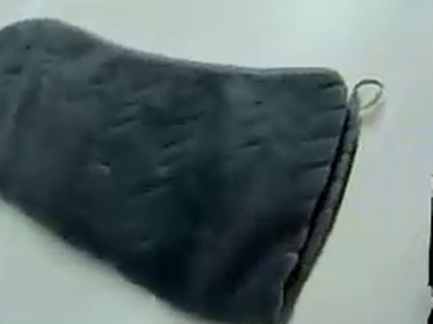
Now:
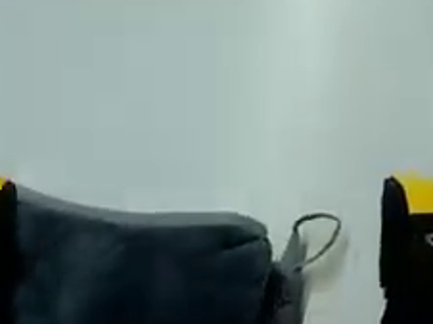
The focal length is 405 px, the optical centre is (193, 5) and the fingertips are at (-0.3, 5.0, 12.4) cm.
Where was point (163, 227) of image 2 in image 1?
[277, 75]
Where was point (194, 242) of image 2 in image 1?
[303, 84]
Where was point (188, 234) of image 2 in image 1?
[296, 79]
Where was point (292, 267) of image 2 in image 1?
[354, 108]
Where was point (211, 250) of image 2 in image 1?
[315, 88]
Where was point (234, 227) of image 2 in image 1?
[325, 74]
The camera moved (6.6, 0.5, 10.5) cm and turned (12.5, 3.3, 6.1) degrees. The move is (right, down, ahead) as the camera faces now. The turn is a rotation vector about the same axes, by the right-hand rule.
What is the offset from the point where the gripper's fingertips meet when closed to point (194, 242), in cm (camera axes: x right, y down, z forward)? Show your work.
Match in image 1: (303, 84)
Lens distortion: too large to triangulate
Depth ≈ 13.6 cm
Right of the camera ≈ 0.0 cm
Down from the camera ≈ 9.0 cm
From the fingertips = (right, down, depth) - fingertips = (0.0, 9.0, 13.6) - (-0.3, 5.0, 12.4) = (0.3, 4.0, 1.2) cm
Between the fingers? no
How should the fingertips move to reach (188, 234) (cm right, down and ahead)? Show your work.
Match in image 1: (296, 79)
Lens distortion: too large to triangulate
Depth ≈ 14.0 cm
Right of the camera ≈ -0.2 cm
Down from the camera ≈ 8.9 cm
From the fingertips = (right, down, depth) - fingertips = (-0.2, 8.9, 14.0) - (-0.3, 5.0, 12.4) = (0.1, 3.9, 1.6) cm
Between the fingers? no
